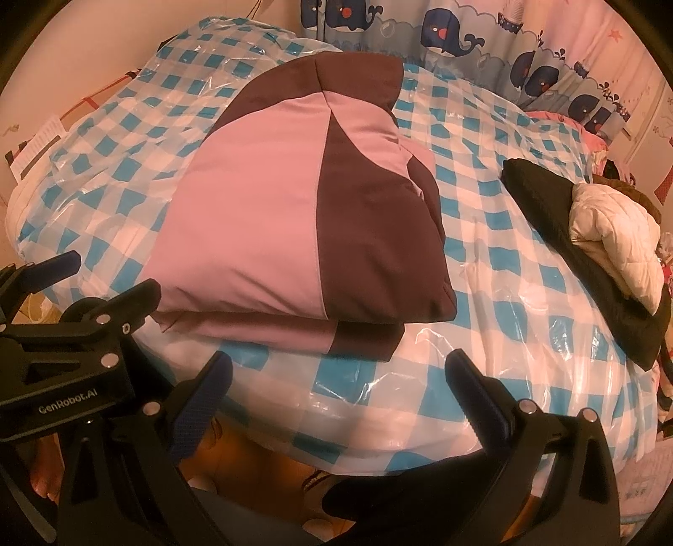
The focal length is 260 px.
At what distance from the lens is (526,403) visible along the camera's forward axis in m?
0.06

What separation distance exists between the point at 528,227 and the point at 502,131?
0.45 m

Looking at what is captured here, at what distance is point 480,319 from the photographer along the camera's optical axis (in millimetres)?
290

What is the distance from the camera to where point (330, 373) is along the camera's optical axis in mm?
240

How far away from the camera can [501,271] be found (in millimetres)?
333

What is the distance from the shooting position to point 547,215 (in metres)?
0.38

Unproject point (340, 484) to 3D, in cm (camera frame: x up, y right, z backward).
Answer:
(-40.4, 0.7, -40.2)

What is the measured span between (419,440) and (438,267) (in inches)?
7.28

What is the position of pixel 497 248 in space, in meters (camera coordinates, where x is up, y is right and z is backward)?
(0.054, 0.261, -0.365)

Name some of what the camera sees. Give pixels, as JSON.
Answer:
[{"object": "white quilted jacket", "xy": [617, 236]}, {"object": "black garment", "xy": [589, 260]}]

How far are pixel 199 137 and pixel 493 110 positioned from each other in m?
0.94

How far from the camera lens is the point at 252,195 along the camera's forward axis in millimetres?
182

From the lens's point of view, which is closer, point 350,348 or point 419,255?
point 419,255

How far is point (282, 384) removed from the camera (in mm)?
235

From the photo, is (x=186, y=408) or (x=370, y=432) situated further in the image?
(x=370, y=432)

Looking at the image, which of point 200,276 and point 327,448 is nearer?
point 200,276

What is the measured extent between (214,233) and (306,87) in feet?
0.60

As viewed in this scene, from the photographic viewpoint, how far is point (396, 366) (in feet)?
0.82
